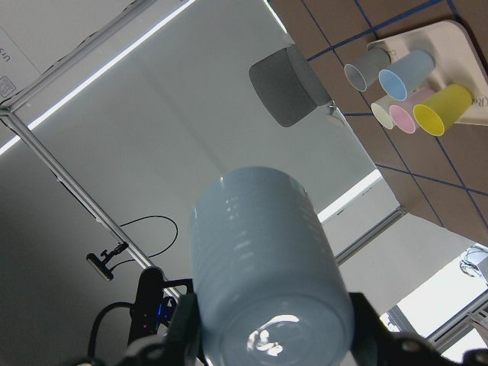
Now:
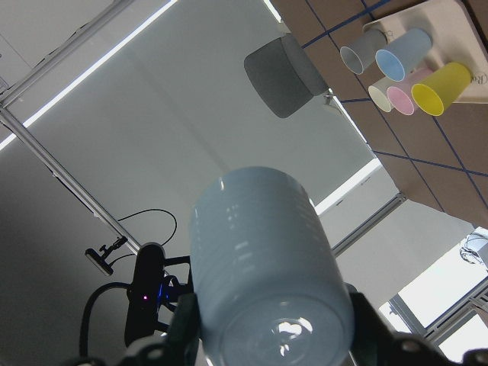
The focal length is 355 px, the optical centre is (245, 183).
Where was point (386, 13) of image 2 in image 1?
[391, 33]
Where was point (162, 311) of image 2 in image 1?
[161, 329]
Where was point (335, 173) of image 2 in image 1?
[336, 183]
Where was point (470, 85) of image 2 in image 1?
[471, 107]
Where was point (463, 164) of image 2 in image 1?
[463, 182]
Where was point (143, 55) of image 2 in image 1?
[149, 61]
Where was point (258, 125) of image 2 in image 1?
[261, 133]
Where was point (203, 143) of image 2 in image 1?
[206, 150]
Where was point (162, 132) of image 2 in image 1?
[166, 137]
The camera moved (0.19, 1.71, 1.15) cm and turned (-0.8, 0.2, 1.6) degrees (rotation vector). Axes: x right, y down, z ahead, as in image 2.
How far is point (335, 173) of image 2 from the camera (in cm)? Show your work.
In image 1: (336, 183)
Lens distortion: small
Without the rotation = (336, 183) rotated by (0.8, -0.2, -1.6) degrees = (335, 176)
Disparity in y = 176 - 173 = 3 px, too small to triangulate
Depth ≈ 264.0 cm
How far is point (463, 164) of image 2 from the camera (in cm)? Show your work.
In image 1: (463, 182)
Lens distortion: small
Without the rotation = (463, 182) rotated by (0.8, -0.2, -1.6) degrees = (461, 171)
Disparity in y = 171 - 164 = 7 px, too small to triangulate
Depth ≈ 90.5 cm
